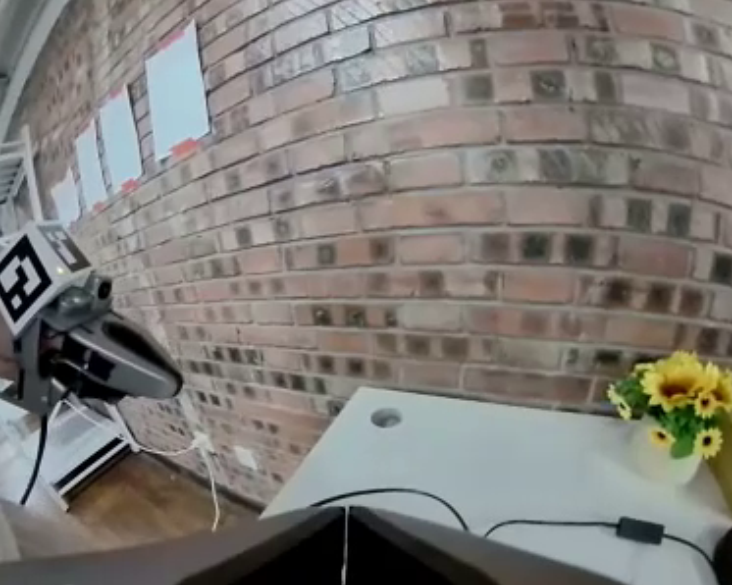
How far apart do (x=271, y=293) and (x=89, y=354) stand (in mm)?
476

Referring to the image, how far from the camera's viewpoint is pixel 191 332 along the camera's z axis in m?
0.820

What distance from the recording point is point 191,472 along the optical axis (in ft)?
3.876

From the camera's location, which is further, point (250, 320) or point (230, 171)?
point (250, 320)

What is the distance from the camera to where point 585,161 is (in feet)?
1.243

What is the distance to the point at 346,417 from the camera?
0.523 meters

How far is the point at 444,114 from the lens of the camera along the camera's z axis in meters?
0.440

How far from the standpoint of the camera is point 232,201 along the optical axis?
0.630m

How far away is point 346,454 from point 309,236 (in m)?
0.409

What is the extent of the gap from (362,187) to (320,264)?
0.166 m

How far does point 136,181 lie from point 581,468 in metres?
1.219

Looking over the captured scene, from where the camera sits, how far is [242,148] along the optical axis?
584 mm

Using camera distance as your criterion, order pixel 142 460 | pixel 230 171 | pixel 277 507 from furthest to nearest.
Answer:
pixel 142 460 → pixel 230 171 → pixel 277 507

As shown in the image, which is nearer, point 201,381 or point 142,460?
point 201,381

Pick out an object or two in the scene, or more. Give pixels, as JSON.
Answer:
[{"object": "small pale vase", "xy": [670, 460]}, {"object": "black cord", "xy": [568, 523]}]

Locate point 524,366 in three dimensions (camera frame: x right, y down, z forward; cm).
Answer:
(28.6, 12.2, 48.4)

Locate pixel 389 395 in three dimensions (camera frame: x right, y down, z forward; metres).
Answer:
(0.050, 0.209, 0.580)

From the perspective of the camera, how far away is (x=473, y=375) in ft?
1.723
